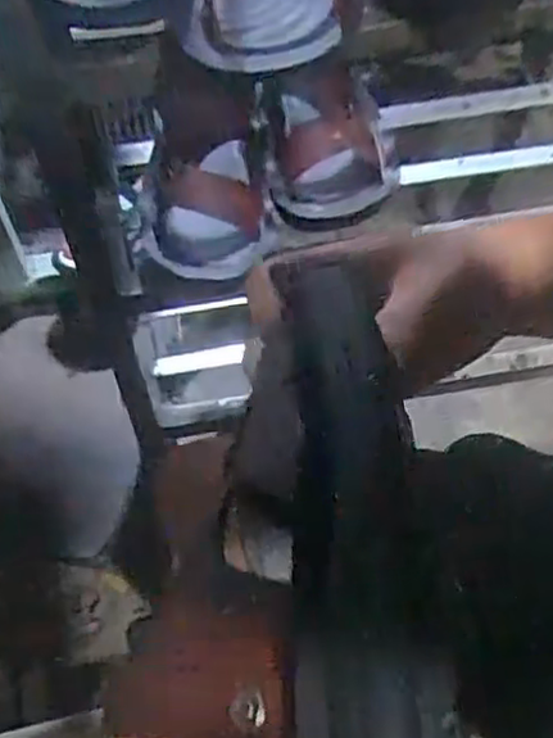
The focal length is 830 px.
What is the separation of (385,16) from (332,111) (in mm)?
190

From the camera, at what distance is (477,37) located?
0.648 meters

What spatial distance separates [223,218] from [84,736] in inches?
19.99

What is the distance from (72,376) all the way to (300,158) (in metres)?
0.732

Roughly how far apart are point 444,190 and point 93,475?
0.761m

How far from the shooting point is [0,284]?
1374 millimetres

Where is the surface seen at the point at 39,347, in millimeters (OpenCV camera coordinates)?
(-396, -26, 1397)

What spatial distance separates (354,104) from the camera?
0.789m

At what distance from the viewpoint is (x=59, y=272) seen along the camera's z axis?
1.373 metres

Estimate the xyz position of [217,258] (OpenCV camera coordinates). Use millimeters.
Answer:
(-53, -91, 761)

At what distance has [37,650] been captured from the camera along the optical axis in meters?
1.121

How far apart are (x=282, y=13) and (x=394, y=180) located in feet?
0.845

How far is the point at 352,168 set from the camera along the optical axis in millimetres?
797

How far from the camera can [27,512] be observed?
126.2cm

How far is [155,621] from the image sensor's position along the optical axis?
1.173m

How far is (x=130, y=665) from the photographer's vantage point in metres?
1.155

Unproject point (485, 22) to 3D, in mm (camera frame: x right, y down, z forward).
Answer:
(143, -231, 627)

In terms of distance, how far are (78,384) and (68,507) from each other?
212 mm
